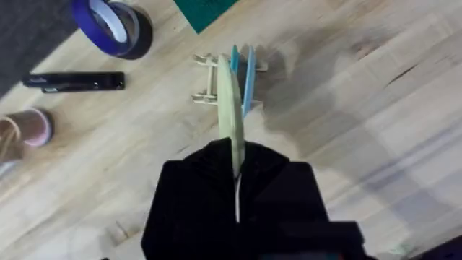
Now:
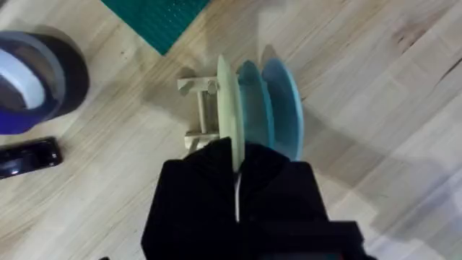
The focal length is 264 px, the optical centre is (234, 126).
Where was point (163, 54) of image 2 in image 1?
[197, 33]
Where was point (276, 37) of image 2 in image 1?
[270, 34]
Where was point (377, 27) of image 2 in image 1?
[342, 38]
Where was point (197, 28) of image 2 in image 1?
[221, 21]
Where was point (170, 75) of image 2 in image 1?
[198, 47]
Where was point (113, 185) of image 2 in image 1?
[148, 112]
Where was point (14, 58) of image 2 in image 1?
[117, 18]
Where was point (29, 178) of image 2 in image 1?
[103, 95]
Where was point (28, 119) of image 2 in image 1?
[115, 47]
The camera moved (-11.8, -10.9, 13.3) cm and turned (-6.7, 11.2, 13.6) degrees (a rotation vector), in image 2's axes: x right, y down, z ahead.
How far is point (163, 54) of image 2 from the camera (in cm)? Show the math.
In image 1: (197, 33)
Lens distortion: small
With the camera's turn undone = (197, 33) rotated by (6.7, -11.2, -13.6) degrees = (112, 9)
Shift in x = 112 - 163 = -51 px
Pixels from centre = 112 - 234 = -122 px
Depth = (focal length * move right - pixels from centre * move ahead) / shift = (264 * (-11.8) - (-122) * 13.3) / (-51) = (-3115.2 - (-1622.6)) / (-51) = -1492.6 / (-51) = 29.3 cm
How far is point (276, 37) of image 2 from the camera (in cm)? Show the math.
In image 1: (270, 34)
Lens distortion: small
With the camera's turn undone = (270, 34) rotated by (6.7, -11.2, -13.6) degrees = (191, -2)
Shift in x = 191 - 276 = -85 px
Pixels from centre = 191 - 234 = -43 px
Depth = (focal length * move right - pixels from centre * move ahead) / shift = (264 * (-11.8) - (-43) * 13.3) / (-85) = (-3115.2 - (-571.9)) / (-85) = -2543.3 / (-85) = 29.9 cm
